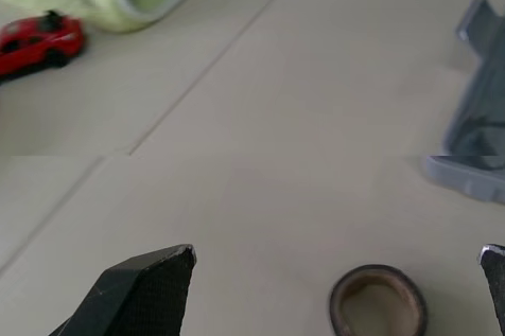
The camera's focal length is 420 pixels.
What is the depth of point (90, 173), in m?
0.265
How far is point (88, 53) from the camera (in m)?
0.339
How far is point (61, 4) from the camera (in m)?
0.365
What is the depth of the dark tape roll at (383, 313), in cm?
18.1
